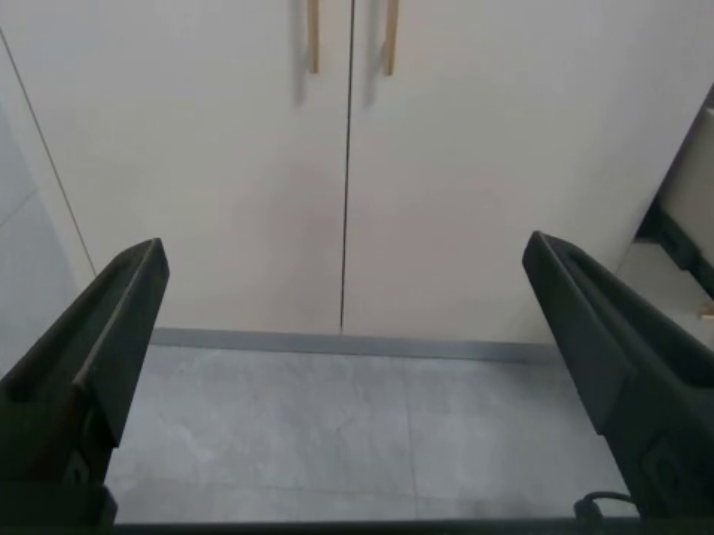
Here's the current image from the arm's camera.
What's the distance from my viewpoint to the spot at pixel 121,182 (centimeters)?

about 65.1 centimeters

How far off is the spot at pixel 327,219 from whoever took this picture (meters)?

about 0.710 meters

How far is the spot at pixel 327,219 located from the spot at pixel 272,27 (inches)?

about 10.6 inches

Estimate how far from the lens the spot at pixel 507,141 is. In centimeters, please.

about 63.7 centimeters

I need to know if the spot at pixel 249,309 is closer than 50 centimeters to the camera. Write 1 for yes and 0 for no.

0

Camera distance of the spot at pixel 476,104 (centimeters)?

about 60.2 centimeters

